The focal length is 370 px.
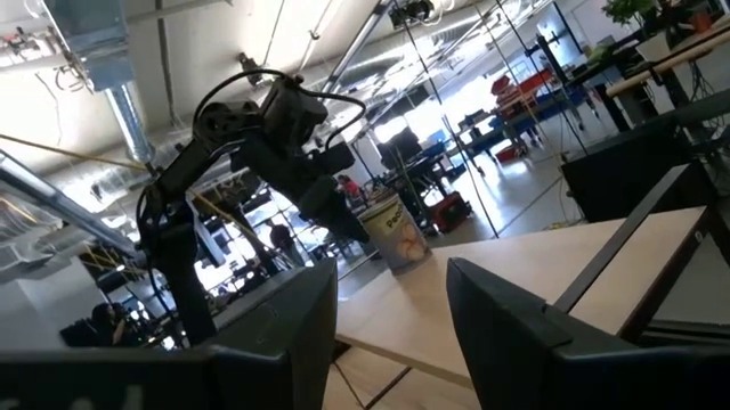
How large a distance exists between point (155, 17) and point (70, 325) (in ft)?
10.953

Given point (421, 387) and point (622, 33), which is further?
point (622, 33)

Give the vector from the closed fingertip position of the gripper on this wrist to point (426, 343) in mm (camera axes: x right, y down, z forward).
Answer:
(42, 93, 193)

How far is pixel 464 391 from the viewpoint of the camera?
45.7 centimetres

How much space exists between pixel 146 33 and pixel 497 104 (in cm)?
358.0

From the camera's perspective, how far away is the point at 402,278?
505 millimetres

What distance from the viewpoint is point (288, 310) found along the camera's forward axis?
0.071m

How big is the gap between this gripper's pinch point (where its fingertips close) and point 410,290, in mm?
342

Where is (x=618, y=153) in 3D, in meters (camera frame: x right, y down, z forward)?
(1.550, -0.330, 2.208)

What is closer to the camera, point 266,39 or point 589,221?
point 589,221

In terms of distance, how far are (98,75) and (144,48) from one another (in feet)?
2.272

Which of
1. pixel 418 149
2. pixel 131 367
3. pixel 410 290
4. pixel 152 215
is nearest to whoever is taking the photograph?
pixel 131 367

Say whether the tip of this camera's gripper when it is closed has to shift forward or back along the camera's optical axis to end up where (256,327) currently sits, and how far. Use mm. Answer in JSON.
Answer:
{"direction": "back", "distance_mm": 45}

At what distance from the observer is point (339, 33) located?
3.963 metres

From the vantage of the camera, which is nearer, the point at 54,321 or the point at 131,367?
the point at 131,367

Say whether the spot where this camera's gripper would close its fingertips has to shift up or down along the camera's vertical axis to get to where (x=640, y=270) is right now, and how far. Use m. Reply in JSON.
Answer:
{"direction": "down", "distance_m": 0.022}

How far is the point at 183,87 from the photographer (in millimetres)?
3526

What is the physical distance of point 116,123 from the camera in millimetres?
3466

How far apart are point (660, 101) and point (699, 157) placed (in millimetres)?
649

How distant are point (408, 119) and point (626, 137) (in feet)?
9.213

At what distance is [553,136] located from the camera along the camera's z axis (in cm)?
379.7

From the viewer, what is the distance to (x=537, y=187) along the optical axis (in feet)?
13.089

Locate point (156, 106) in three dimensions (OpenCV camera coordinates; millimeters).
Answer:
(-2012, -995, 3592)

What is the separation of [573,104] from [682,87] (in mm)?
1077

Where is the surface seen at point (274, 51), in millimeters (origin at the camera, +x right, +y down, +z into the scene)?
(-895, -1593, 3748)

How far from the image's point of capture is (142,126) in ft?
10.790

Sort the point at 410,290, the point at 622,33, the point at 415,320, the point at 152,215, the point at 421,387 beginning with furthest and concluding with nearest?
the point at 622,33, the point at 152,215, the point at 421,387, the point at 410,290, the point at 415,320
